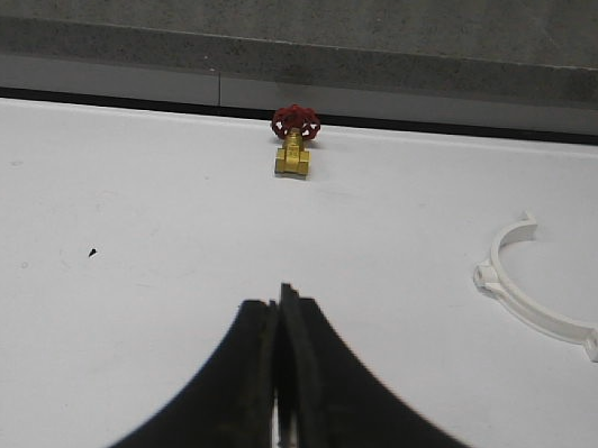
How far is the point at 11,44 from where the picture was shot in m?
0.566

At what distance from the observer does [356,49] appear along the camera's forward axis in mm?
572

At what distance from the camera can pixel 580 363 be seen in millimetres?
420

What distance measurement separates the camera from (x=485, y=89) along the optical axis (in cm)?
60.3

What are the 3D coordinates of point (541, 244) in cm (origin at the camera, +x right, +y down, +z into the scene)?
(22.1, 1.8, 51.7)

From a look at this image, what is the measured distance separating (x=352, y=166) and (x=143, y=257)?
240mm

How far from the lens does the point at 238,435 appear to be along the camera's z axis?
6.9 centimetres

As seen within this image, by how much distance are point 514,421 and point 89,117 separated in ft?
1.632

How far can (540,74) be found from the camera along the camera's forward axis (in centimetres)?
58.9

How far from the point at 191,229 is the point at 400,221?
194 mm

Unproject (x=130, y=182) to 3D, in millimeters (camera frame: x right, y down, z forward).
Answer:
(-161, -40, 522)

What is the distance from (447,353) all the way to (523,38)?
35.9 cm

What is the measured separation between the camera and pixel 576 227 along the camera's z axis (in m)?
0.539

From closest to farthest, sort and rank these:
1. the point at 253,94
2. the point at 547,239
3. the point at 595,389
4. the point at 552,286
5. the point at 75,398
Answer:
the point at 75,398 → the point at 595,389 → the point at 552,286 → the point at 547,239 → the point at 253,94

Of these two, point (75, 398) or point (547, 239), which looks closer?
point (75, 398)

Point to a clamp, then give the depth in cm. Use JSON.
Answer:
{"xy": [524, 308], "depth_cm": 44.1}

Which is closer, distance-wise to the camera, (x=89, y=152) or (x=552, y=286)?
(x=552, y=286)

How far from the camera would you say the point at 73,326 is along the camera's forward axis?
0.395 metres
